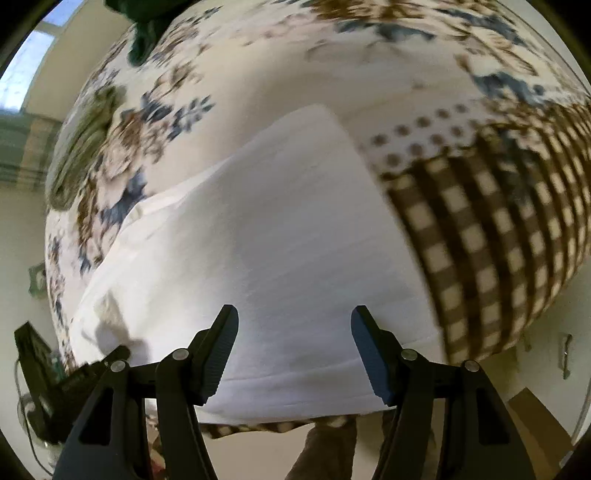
Of the spot at <476, 213> and the spot at <215, 156>, which is a longer way from the camera?
spot at <215, 156>
Of the spot at <173, 119> and the spot at <289, 66>, which is a longer way from the camera?
spot at <173, 119>
Of the spot at <417, 363> and the spot at <209, 216>, which is a longer way from the camera?
spot at <209, 216>
please estimate depth for the spot at <315, 60>
I need it in centimeters. Leave out the unit.
19.0
how far apart the spot at <315, 60> and the spot at <209, 216>
I need it in centimeters. Leave out the unit.
21.5
Tell me the distance between the spot at <476, 213> and the spot at <215, 156>. I need it in centimeters. Leave out the unit.
26.3
